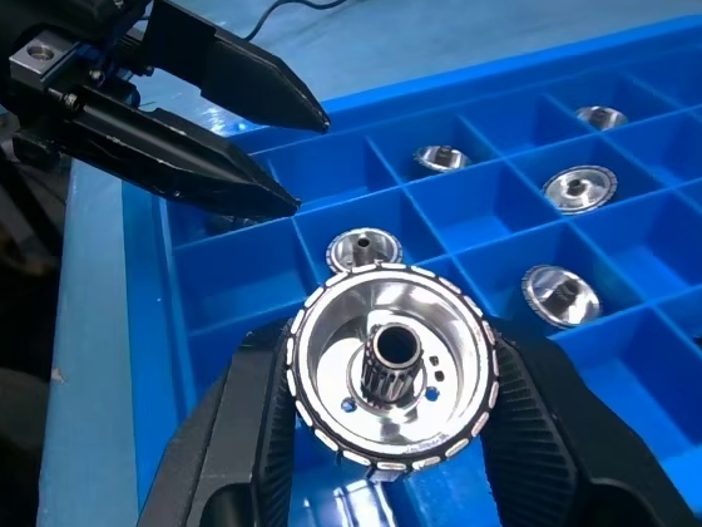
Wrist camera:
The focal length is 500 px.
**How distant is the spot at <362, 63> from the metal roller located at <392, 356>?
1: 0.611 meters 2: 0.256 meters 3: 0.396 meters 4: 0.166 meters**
3

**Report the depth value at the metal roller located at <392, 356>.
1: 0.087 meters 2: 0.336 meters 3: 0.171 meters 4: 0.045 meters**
1

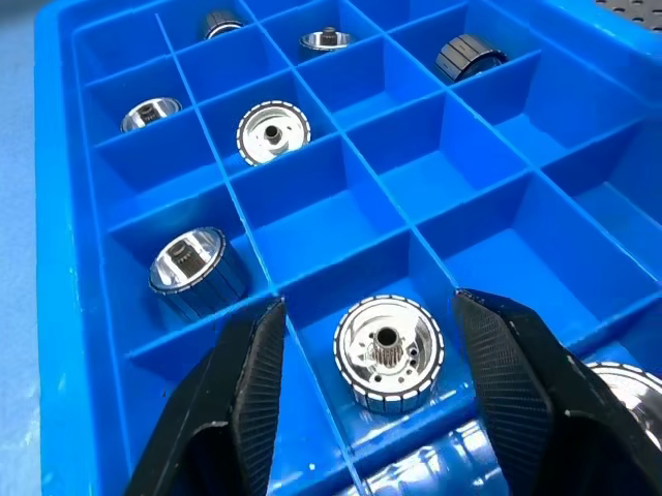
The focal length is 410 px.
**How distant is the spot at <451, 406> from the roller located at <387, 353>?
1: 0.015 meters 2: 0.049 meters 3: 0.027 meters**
3

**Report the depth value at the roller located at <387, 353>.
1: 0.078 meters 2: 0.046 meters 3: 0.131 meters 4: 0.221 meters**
3

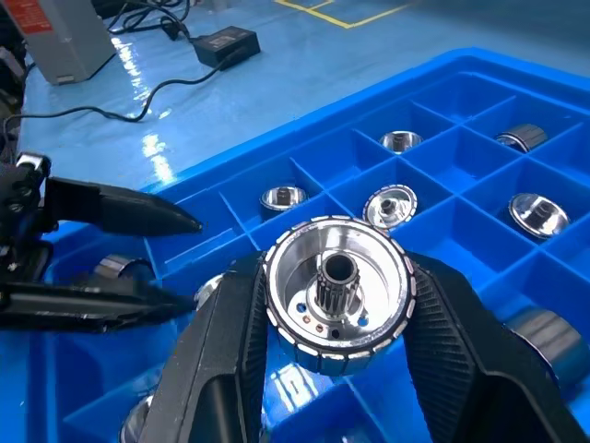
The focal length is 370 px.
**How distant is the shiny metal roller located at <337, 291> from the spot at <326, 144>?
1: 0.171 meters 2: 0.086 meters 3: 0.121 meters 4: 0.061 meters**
1

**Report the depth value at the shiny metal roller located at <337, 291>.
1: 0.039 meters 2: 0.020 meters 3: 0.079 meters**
3

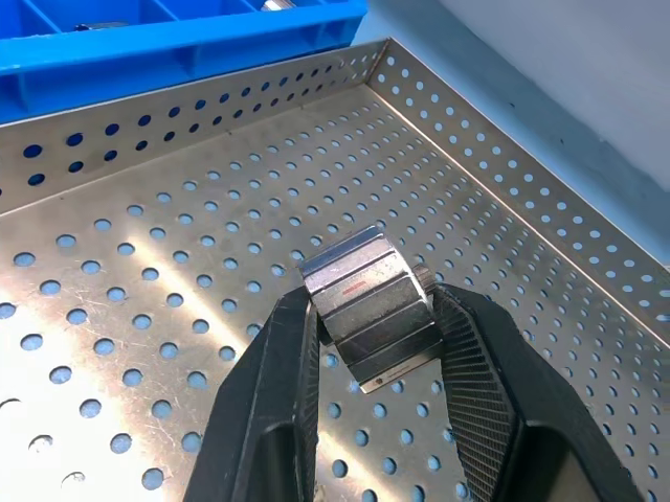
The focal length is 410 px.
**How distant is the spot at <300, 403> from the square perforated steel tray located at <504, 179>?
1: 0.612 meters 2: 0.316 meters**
2

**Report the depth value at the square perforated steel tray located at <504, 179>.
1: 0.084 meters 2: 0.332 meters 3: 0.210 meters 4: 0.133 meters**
2

